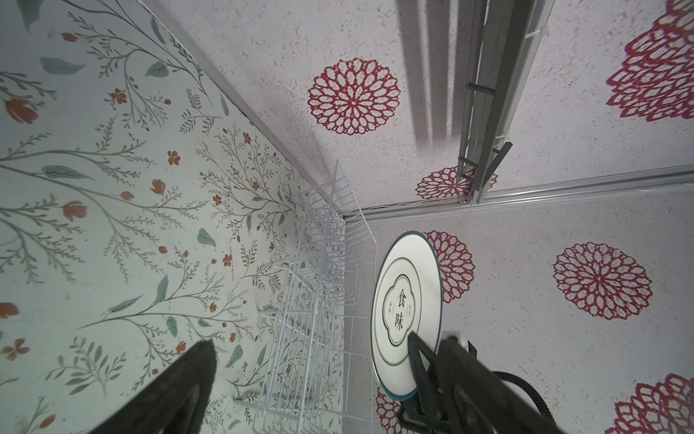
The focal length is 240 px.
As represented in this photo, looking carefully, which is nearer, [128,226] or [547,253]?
[128,226]

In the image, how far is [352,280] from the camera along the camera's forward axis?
84.6 centimetres

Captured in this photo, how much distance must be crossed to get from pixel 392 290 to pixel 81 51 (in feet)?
1.311

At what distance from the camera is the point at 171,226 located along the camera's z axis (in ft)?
0.914

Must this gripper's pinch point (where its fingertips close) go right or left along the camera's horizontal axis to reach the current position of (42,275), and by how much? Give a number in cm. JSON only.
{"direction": "left", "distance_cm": 21.3}

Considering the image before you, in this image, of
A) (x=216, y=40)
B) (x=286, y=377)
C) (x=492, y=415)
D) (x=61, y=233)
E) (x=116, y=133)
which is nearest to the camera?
(x=492, y=415)

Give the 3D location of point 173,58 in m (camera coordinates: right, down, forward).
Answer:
(-0.191, -0.184, 0.305)

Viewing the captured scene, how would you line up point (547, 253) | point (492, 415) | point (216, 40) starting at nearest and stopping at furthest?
point (492, 415) → point (216, 40) → point (547, 253)

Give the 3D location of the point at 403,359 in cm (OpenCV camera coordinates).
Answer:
(9.8, 17.2, 31.0)

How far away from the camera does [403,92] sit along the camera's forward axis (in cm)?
43.4

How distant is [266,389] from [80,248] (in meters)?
0.321

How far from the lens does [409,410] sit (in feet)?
0.994

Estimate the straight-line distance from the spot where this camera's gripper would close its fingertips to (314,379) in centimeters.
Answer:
52.3

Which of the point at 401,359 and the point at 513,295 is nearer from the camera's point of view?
the point at 401,359

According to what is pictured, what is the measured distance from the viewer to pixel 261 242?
1.386ft

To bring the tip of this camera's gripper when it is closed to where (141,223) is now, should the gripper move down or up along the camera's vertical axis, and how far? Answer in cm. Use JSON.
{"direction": "up", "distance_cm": 4.3}

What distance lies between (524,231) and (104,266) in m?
0.895

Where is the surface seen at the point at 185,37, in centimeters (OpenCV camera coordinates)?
(-19.4, -23.0, 33.7)

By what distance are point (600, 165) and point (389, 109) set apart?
55.6 cm

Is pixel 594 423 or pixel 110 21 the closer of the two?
pixel 110 21

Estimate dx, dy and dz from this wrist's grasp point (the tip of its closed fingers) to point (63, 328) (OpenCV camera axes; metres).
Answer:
(-0.205, 0.032, 0.096)

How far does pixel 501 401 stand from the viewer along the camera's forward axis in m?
0.067

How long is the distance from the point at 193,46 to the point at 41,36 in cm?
18.4

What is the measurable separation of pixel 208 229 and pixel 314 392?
1.347 feet

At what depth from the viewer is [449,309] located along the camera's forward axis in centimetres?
70.1

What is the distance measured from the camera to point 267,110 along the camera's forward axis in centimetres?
48.2

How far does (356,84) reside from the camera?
42.4cm
